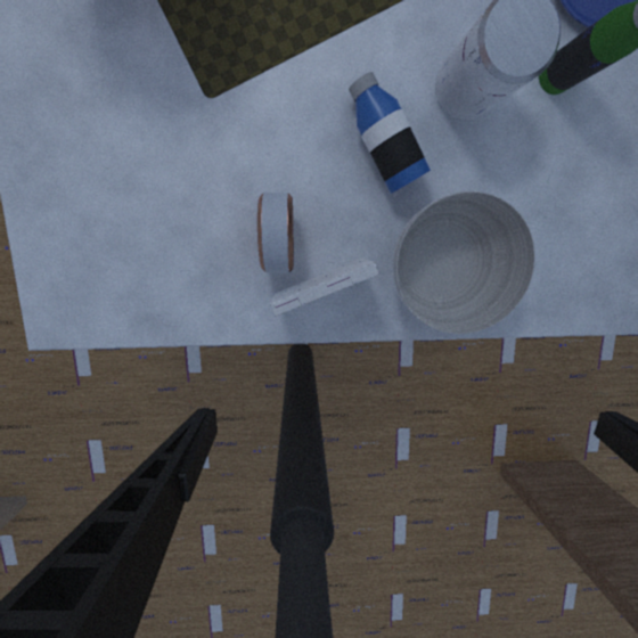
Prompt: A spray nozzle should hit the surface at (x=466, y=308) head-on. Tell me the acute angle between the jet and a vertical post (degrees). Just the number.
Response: 59

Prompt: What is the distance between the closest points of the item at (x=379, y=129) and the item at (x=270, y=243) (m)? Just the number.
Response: 0.101

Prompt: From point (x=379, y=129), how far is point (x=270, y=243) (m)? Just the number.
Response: 0.167

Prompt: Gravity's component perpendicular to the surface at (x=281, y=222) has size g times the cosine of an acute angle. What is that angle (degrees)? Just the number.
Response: 13

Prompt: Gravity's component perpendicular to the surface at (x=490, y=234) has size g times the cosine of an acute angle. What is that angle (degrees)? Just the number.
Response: 58

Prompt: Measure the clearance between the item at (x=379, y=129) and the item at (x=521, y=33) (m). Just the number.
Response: 0.050

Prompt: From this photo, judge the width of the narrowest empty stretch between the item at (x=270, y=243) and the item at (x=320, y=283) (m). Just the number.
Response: 0.019

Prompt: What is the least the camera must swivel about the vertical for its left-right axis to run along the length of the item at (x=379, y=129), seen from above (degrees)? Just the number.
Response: 60

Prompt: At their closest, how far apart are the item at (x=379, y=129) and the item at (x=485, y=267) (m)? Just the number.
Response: 0.030

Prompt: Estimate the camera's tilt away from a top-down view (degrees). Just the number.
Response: 12

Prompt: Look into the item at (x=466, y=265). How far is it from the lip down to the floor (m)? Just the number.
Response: 0.073

